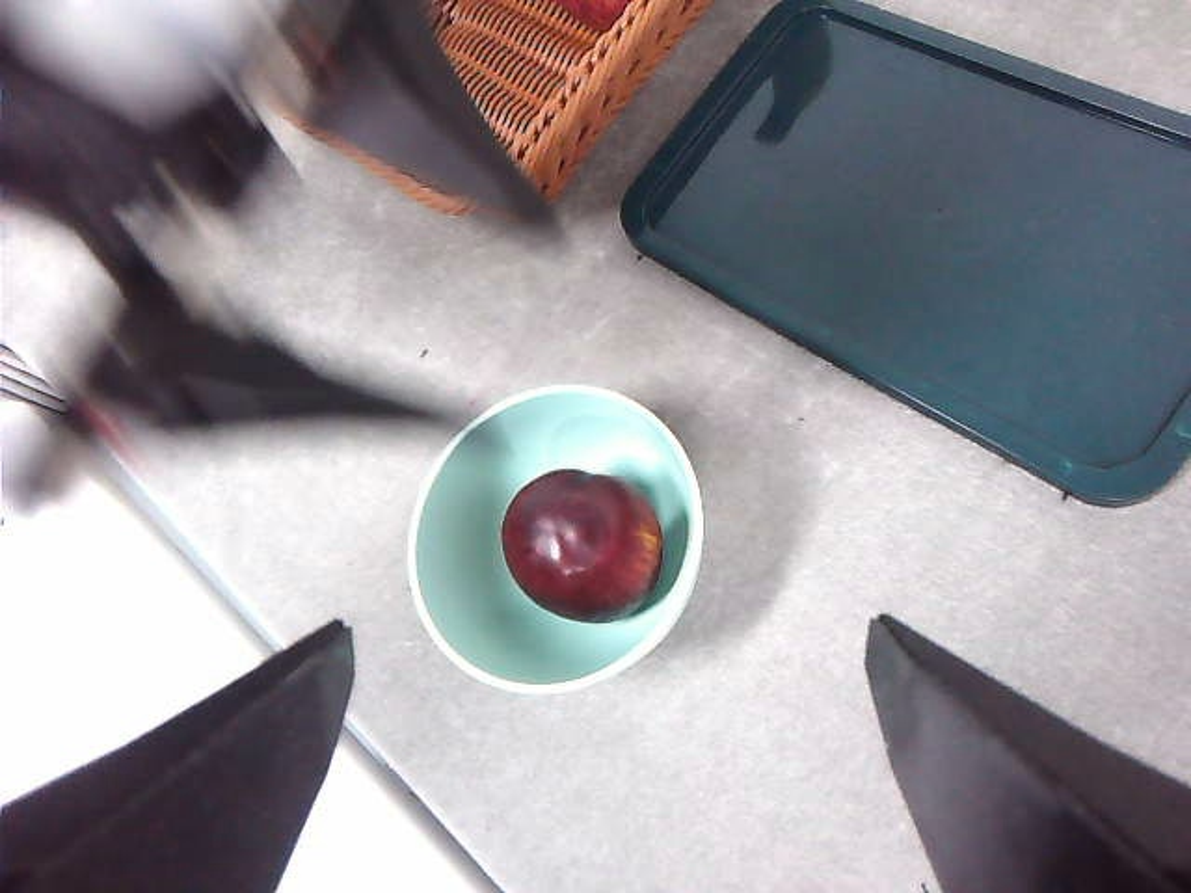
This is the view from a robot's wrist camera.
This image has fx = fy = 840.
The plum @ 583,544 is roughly 6.2cm across.
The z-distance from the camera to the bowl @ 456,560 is 34.5cm.
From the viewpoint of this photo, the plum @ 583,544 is 30.9cm away.
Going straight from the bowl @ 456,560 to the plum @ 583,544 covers 6.5cm.
